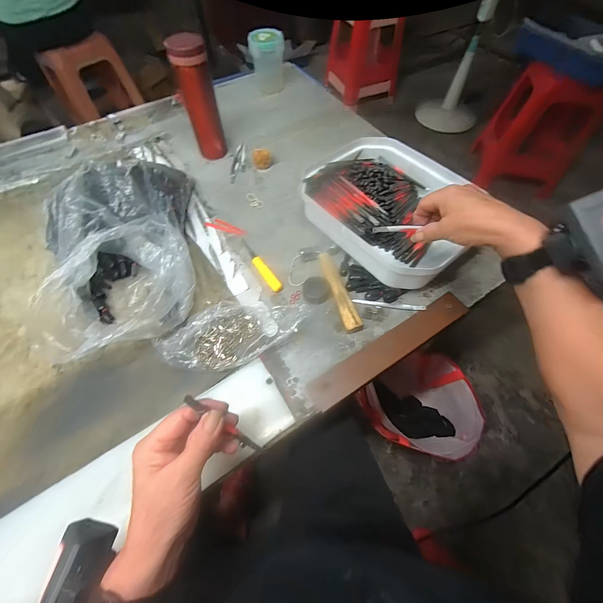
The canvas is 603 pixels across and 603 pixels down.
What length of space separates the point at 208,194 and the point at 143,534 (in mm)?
511

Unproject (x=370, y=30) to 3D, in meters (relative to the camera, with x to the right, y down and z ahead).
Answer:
(0.392, -1.544, 1.610)

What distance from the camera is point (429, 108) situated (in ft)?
5.941

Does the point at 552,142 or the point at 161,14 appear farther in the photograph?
the point at 161,14

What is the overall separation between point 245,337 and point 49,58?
186.7 cm

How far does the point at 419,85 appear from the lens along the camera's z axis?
6.345ft

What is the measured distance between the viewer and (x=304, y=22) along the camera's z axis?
204.5 centimetres

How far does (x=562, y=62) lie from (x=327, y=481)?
1788 millimetres

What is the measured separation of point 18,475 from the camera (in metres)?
0.313

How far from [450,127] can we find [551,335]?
1992mm

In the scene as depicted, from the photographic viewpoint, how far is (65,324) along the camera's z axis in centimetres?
35.9

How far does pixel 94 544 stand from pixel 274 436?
0.170m

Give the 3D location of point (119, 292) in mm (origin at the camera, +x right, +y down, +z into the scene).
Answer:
(-280, -14, 434)

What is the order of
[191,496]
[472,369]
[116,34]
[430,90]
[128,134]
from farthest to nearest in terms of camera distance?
[430,90]
[116,34]
[472,369]
[128,134]
[191,496]

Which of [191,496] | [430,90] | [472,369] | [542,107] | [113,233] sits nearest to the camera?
[191,496]

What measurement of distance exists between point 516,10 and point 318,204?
1970 mm

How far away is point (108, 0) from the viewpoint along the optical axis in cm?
150.7

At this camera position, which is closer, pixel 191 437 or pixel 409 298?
pixel 191 437

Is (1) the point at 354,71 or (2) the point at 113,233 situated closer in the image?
(2) the point at 113,233

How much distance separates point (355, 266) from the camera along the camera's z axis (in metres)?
0.445

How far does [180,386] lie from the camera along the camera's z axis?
36.6 cm

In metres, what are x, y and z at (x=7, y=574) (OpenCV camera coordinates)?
(-0.279, 0.260, 0.269)

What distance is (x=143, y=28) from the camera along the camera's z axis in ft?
5.509
